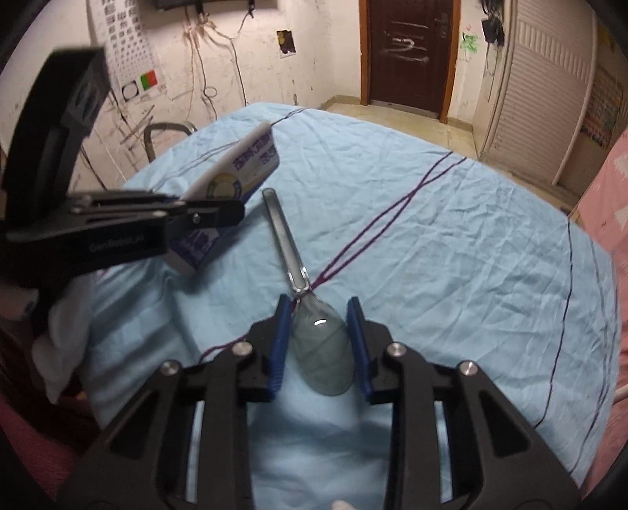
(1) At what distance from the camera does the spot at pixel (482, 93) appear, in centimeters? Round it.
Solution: It's roughly 137 cm from the lens.
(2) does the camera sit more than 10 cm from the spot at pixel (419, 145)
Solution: Yes.
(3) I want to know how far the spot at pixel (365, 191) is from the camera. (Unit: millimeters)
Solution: Estimated at 188 mm.
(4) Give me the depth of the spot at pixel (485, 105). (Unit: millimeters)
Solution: Estimated at 1340 mm.
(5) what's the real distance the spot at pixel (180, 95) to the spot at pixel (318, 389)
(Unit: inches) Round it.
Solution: approx 47 in
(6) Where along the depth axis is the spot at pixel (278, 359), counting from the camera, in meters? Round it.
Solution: It's roughly 0.08 m from the lens.
